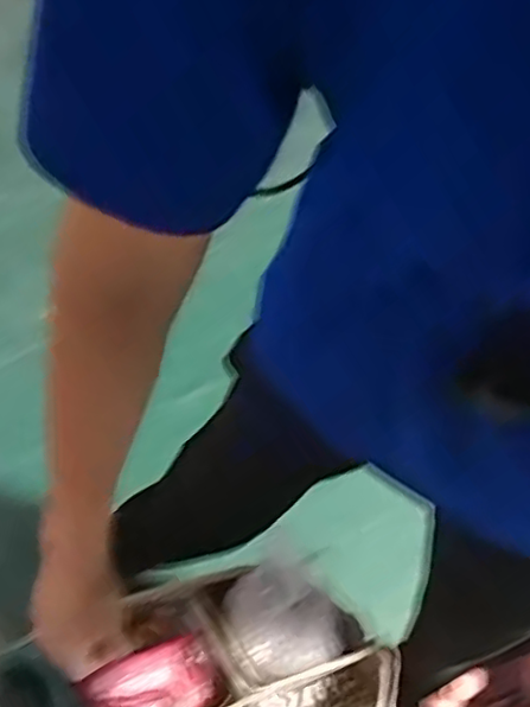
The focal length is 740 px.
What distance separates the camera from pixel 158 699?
0.656 metres

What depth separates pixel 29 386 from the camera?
1424 mm

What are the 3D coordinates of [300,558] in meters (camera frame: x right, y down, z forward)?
(0.036, 0.210, 0.723)

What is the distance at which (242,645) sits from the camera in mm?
718

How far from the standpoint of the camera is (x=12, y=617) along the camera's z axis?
0.695m

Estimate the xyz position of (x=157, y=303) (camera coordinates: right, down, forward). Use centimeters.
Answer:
(-5.6, -2.0, 38.8)

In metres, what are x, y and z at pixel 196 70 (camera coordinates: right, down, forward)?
(-0.028, -0.098, 0.310)

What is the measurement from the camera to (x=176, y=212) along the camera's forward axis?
1.102 ft

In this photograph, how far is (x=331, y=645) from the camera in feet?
2.348

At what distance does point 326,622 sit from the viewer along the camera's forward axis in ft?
2.380

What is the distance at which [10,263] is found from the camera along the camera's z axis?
5.066ft

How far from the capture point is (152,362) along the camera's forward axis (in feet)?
1.355
